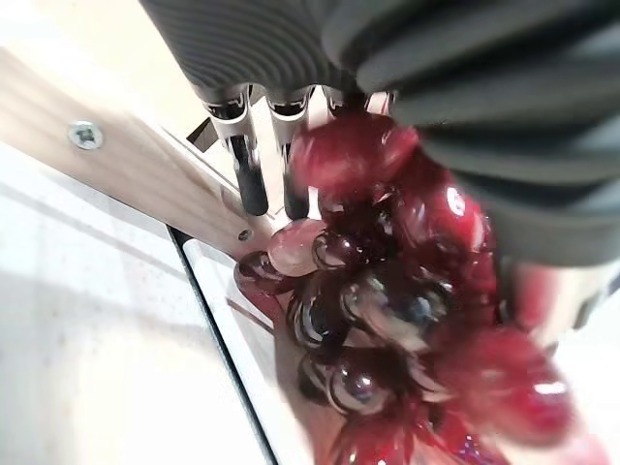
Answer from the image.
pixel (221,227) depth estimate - 5 in
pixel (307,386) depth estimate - 4 in
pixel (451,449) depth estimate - 3 in
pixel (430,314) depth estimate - 3 in
